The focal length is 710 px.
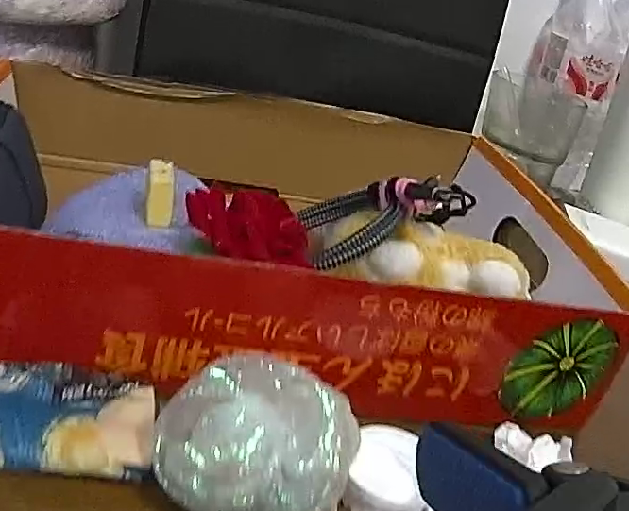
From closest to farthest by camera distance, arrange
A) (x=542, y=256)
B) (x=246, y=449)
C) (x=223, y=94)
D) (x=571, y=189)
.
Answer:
(x=246, y=449)
(x=542, y=256)
(x=223, y=94)
(x=571, y=189)

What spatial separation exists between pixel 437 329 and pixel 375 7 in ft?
0.94

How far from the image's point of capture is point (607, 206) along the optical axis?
56.9 cm

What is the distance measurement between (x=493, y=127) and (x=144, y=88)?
0.29 m

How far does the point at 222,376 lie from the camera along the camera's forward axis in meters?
0.22

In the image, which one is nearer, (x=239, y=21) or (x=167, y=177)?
(x=167, y=177)

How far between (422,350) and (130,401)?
11.7cm

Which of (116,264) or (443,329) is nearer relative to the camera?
(116,264)

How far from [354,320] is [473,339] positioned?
0.05 metres

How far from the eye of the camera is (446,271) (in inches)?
13.37

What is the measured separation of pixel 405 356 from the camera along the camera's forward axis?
11.15 inches

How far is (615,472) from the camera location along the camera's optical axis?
31.0cm

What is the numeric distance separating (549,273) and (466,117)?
182 mm

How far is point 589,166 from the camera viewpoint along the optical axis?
584 millimetres

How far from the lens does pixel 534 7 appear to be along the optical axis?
0.63m

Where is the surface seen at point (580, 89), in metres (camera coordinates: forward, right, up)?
(0.608, 0.249, 0.150)

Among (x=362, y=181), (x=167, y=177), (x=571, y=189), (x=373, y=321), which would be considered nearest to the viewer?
(x=373, y=321)

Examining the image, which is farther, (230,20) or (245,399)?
(230,20)

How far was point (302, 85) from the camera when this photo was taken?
494 mm

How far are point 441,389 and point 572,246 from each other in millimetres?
128

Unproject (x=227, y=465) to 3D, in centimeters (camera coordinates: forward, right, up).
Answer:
(20.0, -2.4, -6.1)

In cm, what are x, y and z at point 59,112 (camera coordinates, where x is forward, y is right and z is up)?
(43.1, -16.4, 9.3)

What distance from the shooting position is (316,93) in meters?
0.50
